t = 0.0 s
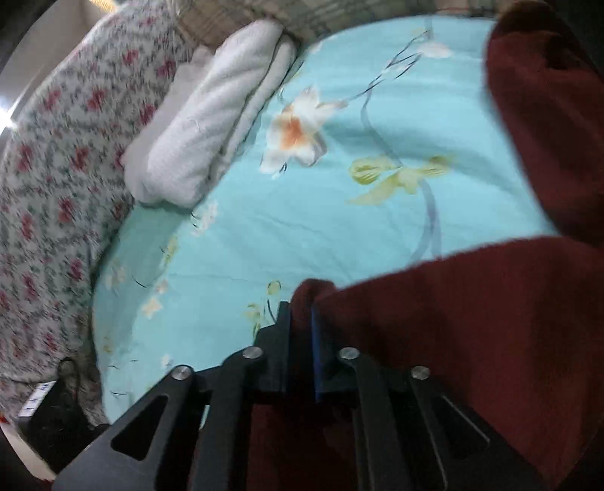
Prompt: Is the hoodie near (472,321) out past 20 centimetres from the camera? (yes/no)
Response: no

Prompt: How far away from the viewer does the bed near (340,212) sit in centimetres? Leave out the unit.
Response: 14.2

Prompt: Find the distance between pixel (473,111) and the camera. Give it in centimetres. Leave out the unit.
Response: 9.8

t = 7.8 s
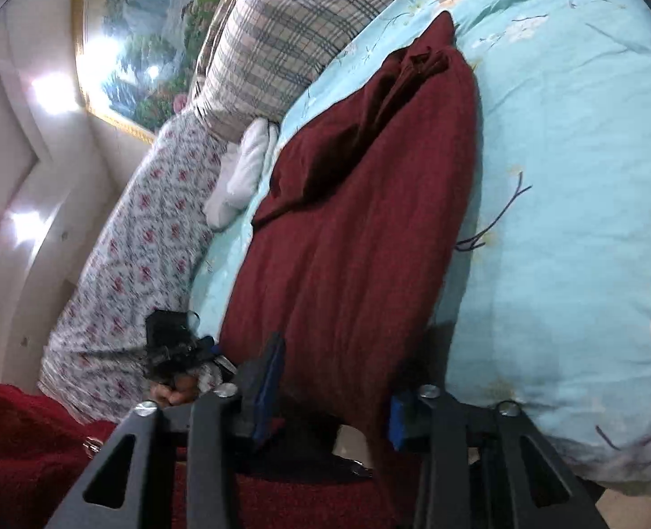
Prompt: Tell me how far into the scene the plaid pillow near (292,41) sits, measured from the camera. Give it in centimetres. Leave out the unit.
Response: 54.5

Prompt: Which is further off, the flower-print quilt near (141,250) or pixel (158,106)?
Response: pixel (158,106)

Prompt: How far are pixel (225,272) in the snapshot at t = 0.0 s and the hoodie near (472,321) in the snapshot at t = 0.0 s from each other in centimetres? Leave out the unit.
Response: 17.0

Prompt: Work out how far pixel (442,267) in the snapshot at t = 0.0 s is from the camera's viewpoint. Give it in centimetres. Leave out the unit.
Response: 9.3

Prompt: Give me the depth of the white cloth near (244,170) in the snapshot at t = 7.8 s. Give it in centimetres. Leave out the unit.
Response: 78.0

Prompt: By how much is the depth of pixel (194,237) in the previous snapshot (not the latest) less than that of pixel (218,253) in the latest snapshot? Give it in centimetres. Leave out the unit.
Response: 58.1

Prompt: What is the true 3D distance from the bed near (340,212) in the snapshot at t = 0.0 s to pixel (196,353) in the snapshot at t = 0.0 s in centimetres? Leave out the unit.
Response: 15.4

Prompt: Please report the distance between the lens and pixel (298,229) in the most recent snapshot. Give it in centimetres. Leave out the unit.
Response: 29.4

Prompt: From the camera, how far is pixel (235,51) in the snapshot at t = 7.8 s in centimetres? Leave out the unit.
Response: 60.6

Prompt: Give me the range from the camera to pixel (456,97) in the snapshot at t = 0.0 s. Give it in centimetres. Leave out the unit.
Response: 10.7

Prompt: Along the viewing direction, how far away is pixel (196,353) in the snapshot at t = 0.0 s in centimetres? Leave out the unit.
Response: 16.1

